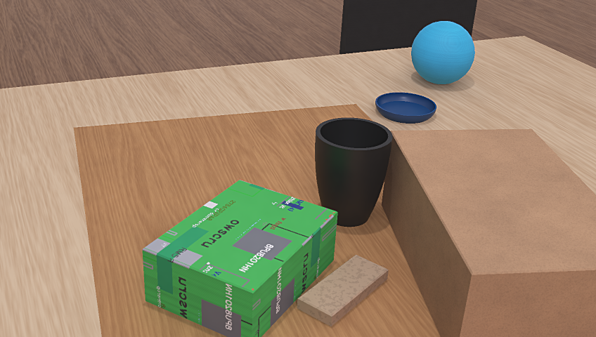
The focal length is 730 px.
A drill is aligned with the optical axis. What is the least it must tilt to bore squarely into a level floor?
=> About 62 degrees
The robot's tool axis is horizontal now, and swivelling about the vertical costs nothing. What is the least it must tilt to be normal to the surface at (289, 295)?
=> About 0 degrees
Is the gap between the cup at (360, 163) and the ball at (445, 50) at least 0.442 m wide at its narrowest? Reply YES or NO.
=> NO
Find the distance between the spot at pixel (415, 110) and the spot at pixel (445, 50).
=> About 0.079 m
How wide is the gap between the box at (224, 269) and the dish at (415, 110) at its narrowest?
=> About 0.233 m
